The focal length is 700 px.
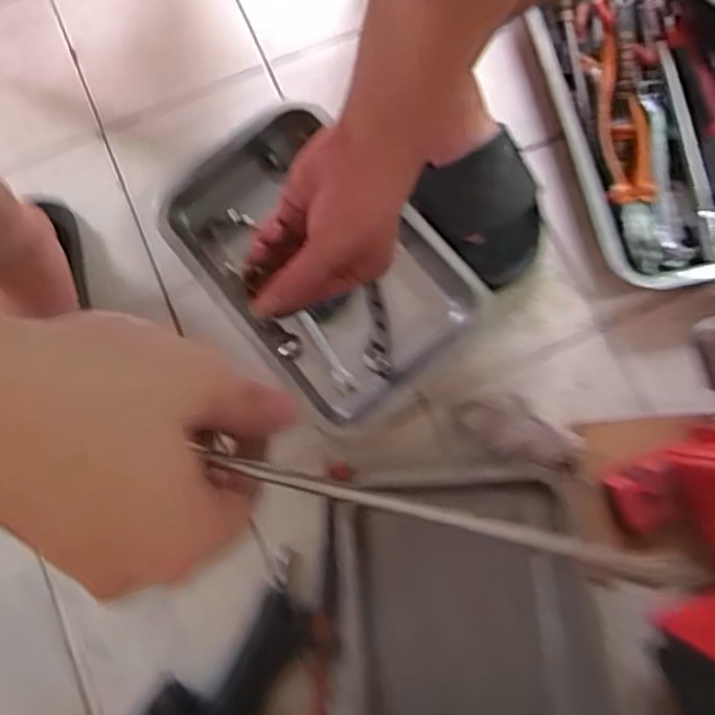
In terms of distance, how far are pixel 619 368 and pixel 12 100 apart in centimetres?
70.3

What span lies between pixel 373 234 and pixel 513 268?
37.1cm

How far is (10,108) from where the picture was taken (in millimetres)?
694

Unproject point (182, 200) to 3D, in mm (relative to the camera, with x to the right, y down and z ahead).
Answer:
(-188, -169, 718)

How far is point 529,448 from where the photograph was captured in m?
0.73

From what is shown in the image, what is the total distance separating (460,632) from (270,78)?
0.60 metres

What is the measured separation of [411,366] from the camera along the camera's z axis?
2.424 ft

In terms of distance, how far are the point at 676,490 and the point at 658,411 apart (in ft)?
0.25

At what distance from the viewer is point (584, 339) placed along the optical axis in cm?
78.2

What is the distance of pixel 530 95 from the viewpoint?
2.543 ft

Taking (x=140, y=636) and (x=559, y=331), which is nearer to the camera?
(x=140, y=636)

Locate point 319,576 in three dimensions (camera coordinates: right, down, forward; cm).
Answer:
(-4.1, 19.0, 69.6)

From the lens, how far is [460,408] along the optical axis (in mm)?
740

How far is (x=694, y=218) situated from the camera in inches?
29.90

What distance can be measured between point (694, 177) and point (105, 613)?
0.72 meters

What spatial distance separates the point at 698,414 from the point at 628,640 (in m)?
0.22

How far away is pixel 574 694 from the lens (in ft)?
2.40

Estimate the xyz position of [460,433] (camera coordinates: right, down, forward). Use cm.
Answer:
(9.4, 6.5, 74.2)

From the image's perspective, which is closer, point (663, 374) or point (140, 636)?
point (140, 636)

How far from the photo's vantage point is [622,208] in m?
0.74
